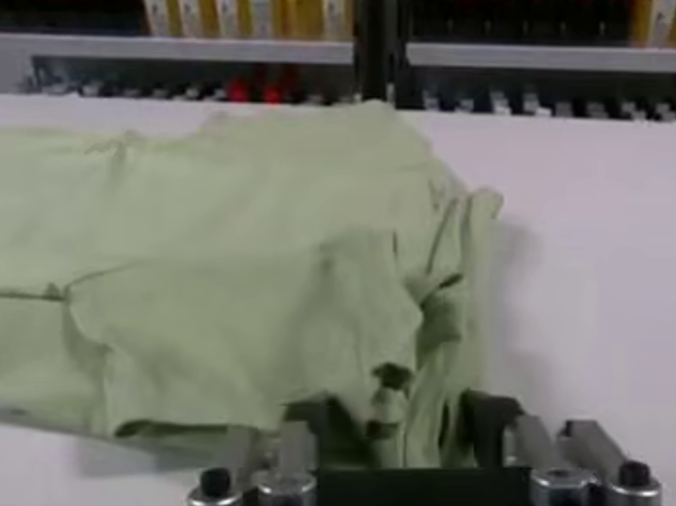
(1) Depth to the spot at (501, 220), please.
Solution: 40.3 centimeters.
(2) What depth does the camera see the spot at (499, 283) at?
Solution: 34.0 centimeters.
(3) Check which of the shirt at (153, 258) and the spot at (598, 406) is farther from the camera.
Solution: The shirt at (153, 258).
